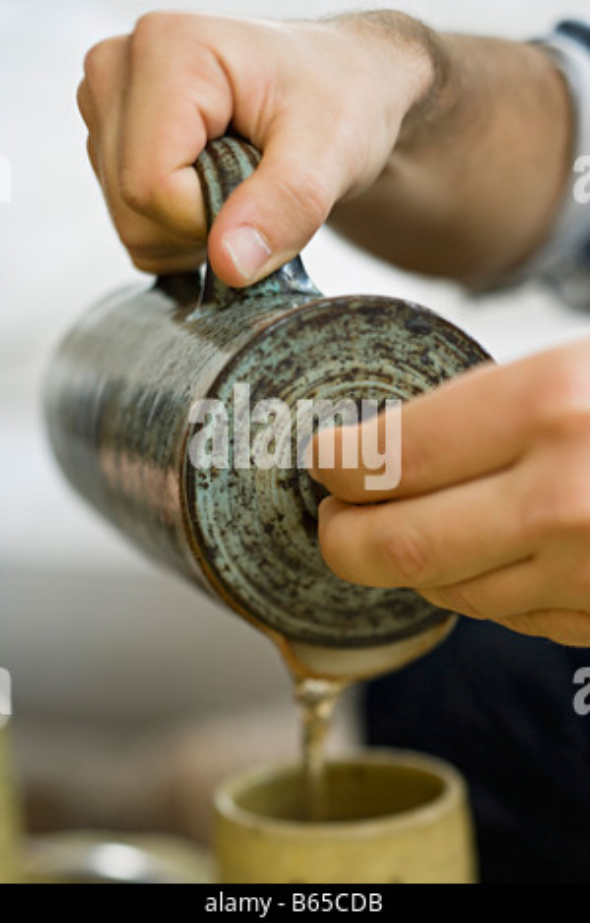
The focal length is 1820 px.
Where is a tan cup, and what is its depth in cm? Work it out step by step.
Location: (354, 829)
Edges: (215, 831), (471, 819)
Size in pixels = √((471 - 215)² + (831 - 819)²) = 256 px
Physical size ≈ 8.4 cm
Depth = focal length · physical size / size in pixels = 1820 · 8.4 / 256 = 59.7 cm
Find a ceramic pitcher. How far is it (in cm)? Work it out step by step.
Location: (238, 374)
Edges: (199, 158), (341, 650)
Size in pixels = √((341 - 199)² + (650 - 158)²) = 512 px
Physical size ≈ 14.6 cm
Depth = focal length · physical size / size in pixels = 1820 · 14.6 / 512 = 51.9 cm
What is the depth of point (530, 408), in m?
0.442
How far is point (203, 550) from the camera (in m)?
0.507
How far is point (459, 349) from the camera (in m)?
0.511
